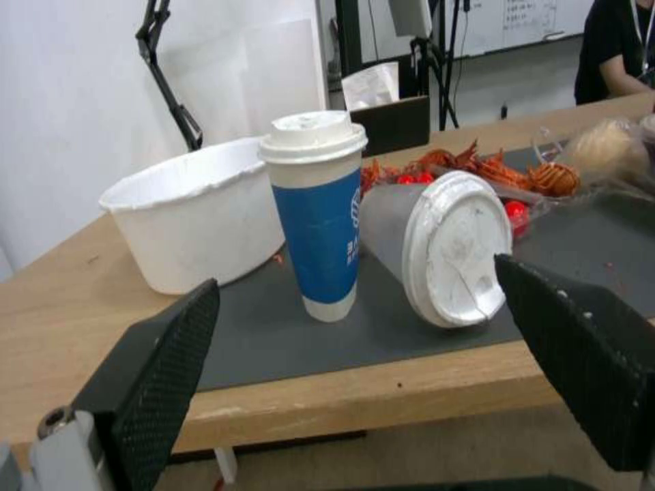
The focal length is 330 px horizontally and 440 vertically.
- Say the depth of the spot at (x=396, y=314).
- roughly 27.6 cm
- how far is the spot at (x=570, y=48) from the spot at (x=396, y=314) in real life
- roughly 322.8 cm
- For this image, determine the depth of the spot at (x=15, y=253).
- roughly 84.4 cm
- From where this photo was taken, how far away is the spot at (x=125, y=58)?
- roughly 74.8 cm
